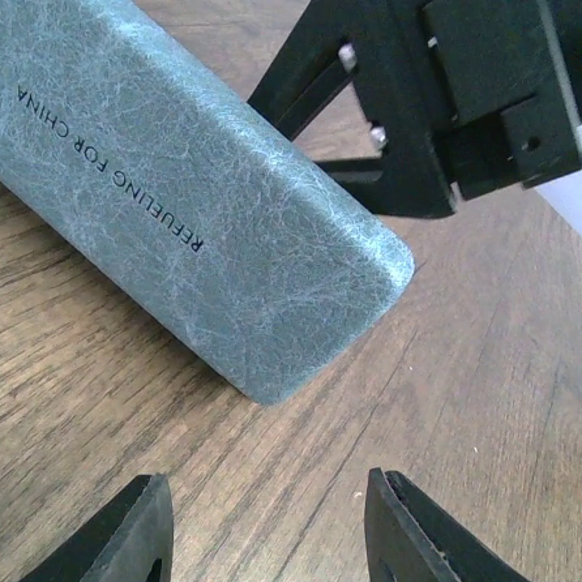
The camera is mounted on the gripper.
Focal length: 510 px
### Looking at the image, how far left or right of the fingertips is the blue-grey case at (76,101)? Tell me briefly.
50 mm left, more or less.

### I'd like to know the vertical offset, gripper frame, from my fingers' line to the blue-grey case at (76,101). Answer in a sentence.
It's 67 mm up.

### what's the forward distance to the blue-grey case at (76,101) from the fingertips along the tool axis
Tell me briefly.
Estimated 72 mm.

